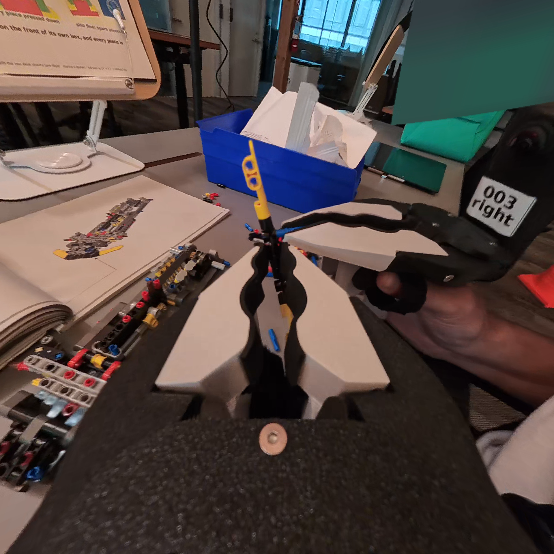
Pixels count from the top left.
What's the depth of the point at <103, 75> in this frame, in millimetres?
334 millimetres
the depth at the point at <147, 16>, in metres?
2.994 metres
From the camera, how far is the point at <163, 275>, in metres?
0.236 metres
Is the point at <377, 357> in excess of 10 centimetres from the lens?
no
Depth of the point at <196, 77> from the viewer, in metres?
0.632 metres
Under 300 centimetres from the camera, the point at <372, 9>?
no
